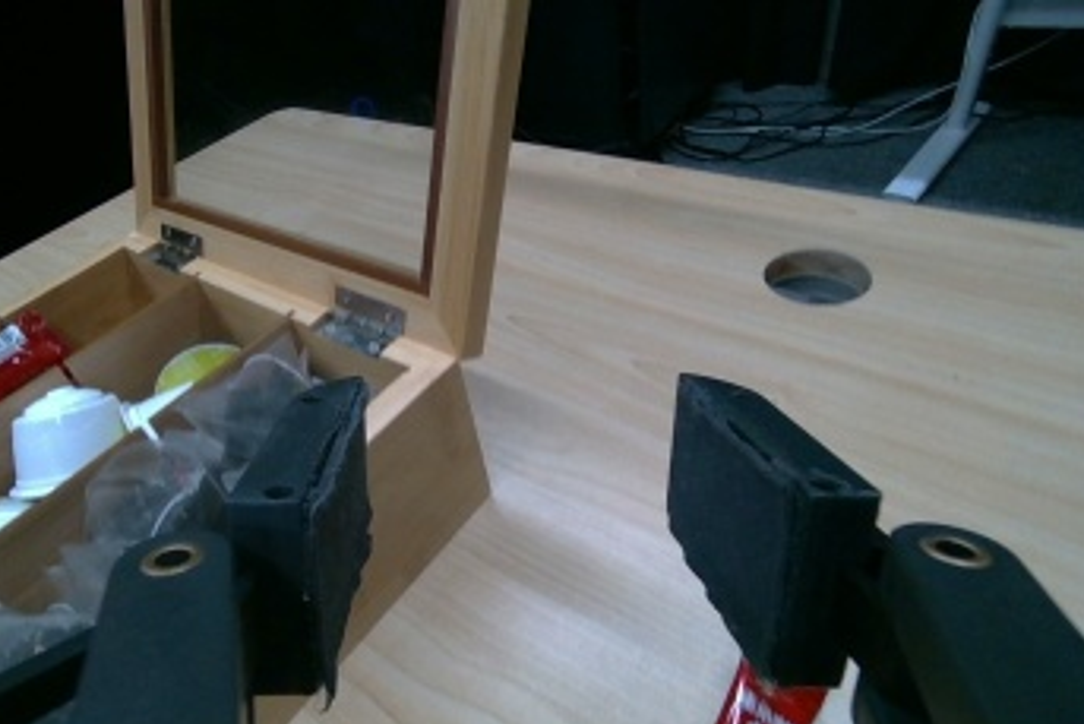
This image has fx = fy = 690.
[request] If the left and right halves of the photo were swapped, would the part of the box @ (314, 270) end up in the left half?
A) yes B) no
[reply] B
[request] If the image were rotated 180 degrees, which side would the box @ (314, 270) be on, left or right?
A) right B) left
[reply] A
